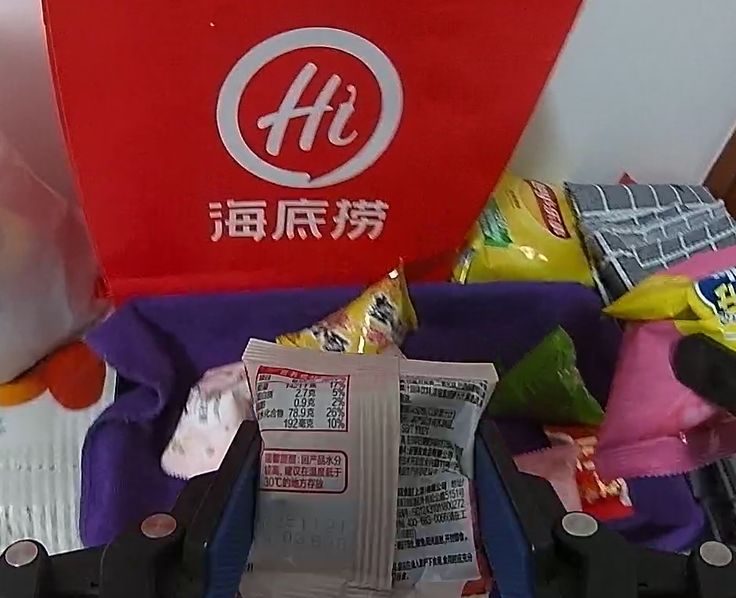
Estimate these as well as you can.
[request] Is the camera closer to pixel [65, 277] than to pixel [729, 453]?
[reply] no
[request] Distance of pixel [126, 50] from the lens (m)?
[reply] 0.153m
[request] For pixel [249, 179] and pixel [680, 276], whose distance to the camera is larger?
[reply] pixel [249, 179]
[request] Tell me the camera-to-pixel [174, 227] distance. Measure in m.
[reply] 0.234m
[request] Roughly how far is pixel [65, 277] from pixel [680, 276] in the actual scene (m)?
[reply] 0.316m
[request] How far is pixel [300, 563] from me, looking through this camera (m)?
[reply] 0.090m
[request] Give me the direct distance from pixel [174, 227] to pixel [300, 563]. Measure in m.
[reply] 0.192m
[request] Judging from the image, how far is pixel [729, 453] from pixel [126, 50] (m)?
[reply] 0.293m
